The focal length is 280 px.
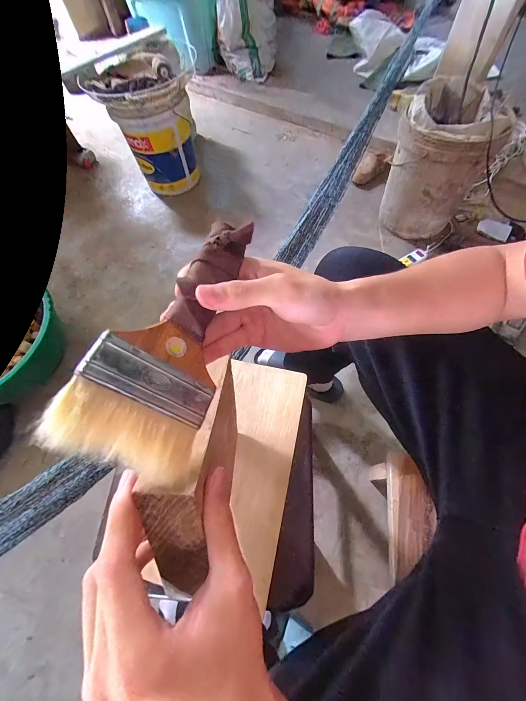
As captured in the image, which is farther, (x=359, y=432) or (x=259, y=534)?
(x=359, y=432)

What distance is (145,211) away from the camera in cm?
134.4

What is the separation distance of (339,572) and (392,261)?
2.259 ft

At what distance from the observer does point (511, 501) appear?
13.07 inches

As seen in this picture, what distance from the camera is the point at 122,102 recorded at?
1.026 m

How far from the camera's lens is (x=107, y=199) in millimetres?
1371

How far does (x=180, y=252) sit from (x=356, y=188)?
853 millimetres

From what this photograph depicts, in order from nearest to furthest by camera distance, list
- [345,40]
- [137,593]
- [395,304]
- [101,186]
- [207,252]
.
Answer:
1. [137,593]
2. [207,252]
3. [395,304]
4. [101,186]
5. [345,40]

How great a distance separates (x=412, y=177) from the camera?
2.940ft

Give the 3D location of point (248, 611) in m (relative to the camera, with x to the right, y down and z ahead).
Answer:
(-0.008, 0.146, 0.156)

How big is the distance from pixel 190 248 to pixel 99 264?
38.6 cm

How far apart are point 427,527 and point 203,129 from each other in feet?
6.923

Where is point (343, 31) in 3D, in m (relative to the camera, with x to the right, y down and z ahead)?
(0.516, -2.039, 1.784)

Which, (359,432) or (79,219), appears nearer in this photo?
(359,432)

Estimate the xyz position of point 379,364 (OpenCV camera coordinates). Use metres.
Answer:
(0.151, 0.018, 0.361)

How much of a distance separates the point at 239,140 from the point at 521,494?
1.979 metres

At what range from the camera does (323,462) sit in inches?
29.78

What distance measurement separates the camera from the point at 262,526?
12.45 inches

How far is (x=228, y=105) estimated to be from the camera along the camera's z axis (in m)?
1.617

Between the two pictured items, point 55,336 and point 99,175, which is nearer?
point 55,336

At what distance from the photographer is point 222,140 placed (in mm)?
1687

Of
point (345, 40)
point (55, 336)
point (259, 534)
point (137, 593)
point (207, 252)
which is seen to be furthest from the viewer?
point (345, 40)

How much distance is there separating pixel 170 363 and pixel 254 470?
0.225 m
